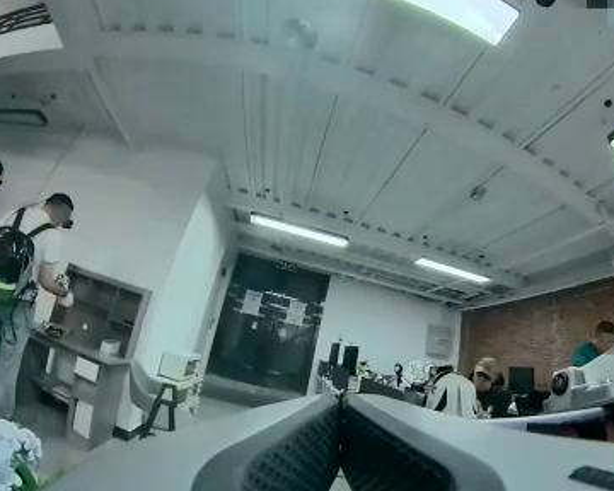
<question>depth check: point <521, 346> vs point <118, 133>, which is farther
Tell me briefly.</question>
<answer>Between point <521, 346> and point <118, 133>, the one lying at greater depth is point <521, 346>.</answer>
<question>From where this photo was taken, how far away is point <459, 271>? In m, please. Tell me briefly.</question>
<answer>Seen from the camera, point <459, 271> lies at a depth of 3.50 m.</answer>
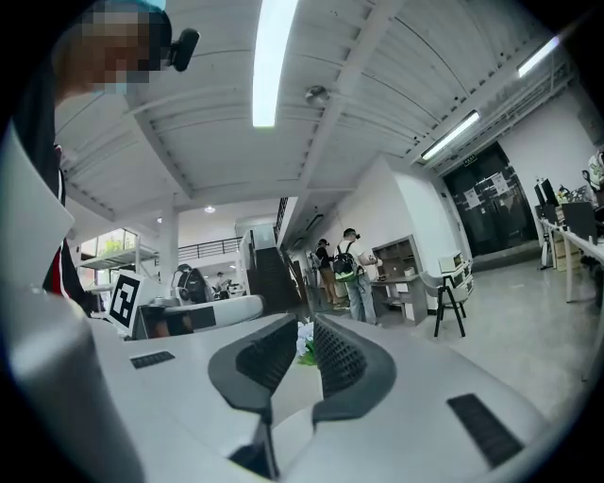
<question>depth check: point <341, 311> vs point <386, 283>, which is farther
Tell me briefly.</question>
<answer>Between point <341, 311> and point <386, 283>, the one lying at greater depth is point <341, 311>.</answer>
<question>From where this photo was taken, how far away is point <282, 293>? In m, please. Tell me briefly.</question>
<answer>Seen from the camera, point <282, 293> lies at a depth of 5.62 m.</answer>
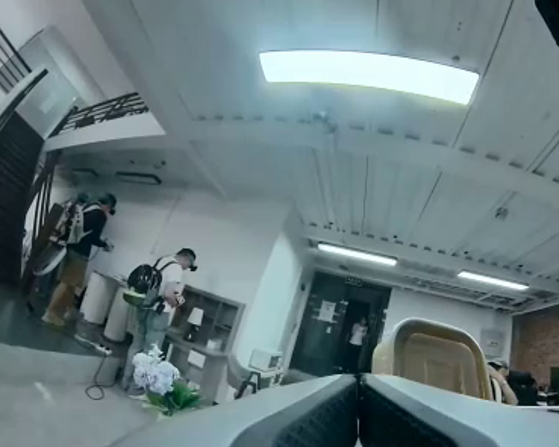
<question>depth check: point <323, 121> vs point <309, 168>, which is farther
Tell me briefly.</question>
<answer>Between point <323, 121> and point <309, 168>, the one lying at greater depth is point <309, 168>.</answer>
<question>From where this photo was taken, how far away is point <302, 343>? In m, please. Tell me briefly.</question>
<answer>Seen from the camera, point <302, 343> lies at a depth of 4.73 m.</answer>
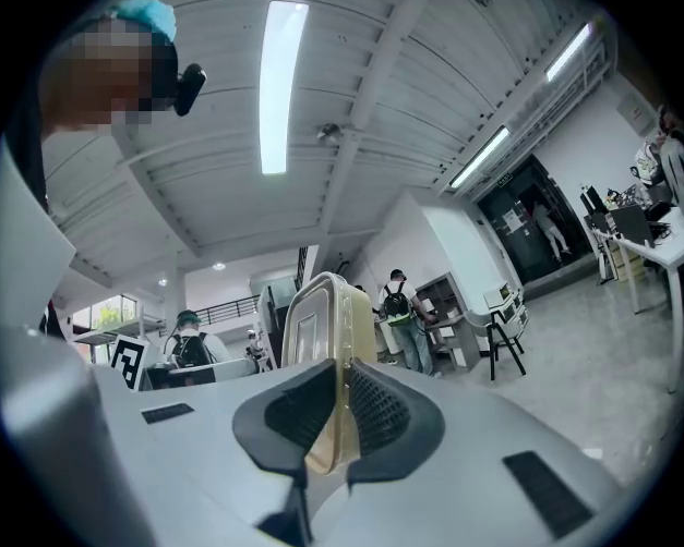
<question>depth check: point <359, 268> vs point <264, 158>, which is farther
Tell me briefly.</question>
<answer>Between point <359, 268> and point <264, 158>, the one lying at greater depth is point <359, 268>.</answer>
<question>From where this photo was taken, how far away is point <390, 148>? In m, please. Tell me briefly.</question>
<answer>Seen from the camera, point <390, 148> lies at a depth of 1.91 m.</answer>
